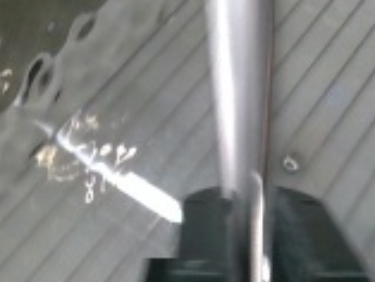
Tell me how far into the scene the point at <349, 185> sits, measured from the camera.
0.177m.

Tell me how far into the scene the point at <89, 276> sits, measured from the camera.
0.163m.

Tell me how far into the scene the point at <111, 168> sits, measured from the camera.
0.180m.

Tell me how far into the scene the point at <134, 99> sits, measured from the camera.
0.192m.

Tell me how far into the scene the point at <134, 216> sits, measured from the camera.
0.172m.

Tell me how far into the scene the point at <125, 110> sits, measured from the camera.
0.190m.

